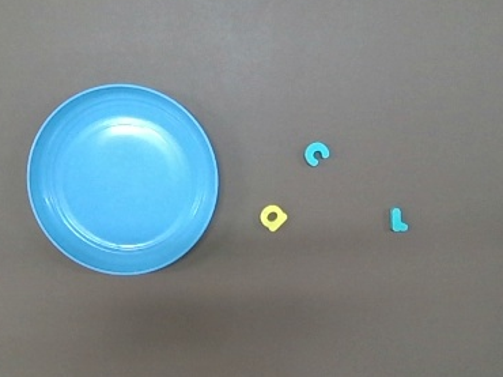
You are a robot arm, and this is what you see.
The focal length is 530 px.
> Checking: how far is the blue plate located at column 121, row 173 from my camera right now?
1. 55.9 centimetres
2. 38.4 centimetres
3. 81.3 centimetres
1
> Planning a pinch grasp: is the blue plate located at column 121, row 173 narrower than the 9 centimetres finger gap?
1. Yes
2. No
2
